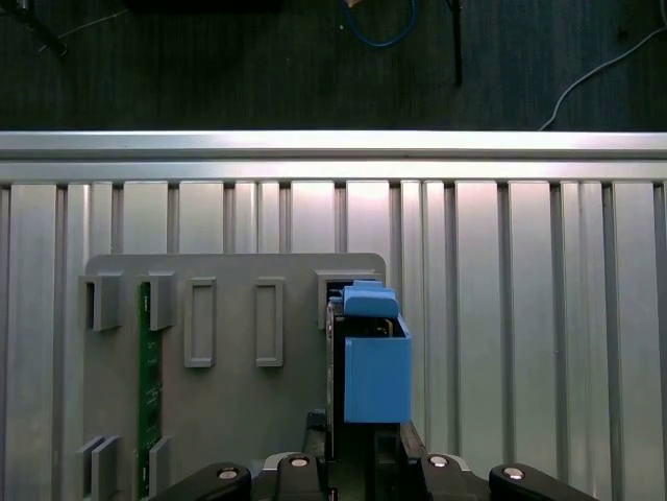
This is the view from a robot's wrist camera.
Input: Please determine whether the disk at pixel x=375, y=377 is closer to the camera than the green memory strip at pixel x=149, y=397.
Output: Yes
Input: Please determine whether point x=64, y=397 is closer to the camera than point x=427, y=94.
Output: Yes
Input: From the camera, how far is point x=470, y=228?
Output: Roughly 30.0 cm
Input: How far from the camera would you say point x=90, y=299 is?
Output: Roughly 26.2 cm
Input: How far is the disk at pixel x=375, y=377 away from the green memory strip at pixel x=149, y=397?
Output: Roughly 19.9 cm
